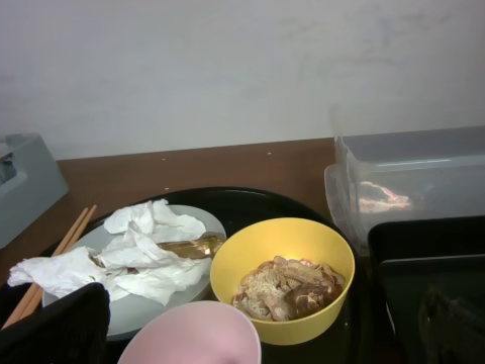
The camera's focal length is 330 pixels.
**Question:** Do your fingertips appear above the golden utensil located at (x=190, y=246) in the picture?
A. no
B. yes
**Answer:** A

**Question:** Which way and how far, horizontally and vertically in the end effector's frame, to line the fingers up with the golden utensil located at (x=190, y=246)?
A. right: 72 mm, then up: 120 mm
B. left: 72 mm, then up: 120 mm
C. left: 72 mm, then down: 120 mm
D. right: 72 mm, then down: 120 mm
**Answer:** C

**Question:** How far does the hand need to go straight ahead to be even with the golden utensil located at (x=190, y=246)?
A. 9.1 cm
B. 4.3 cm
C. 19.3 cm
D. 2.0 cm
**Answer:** C

